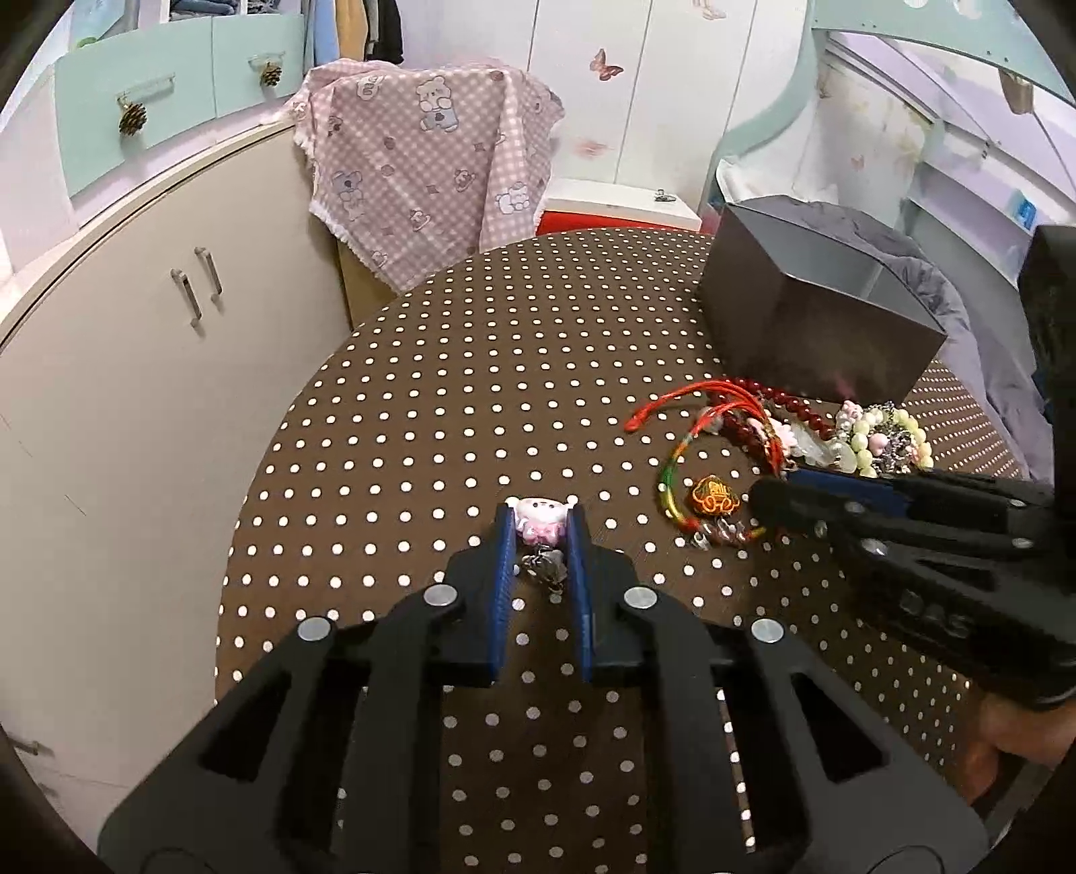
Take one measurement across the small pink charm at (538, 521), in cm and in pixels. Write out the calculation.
Actual span ≈ 1.5 cm
Edges: (535, 545), (542, 498)
Span in pixels = √((542 - 535)² + (545 - 498)²) = 48 px
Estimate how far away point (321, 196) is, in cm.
74.8
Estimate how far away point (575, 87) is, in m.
1.148
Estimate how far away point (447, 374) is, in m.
0.182
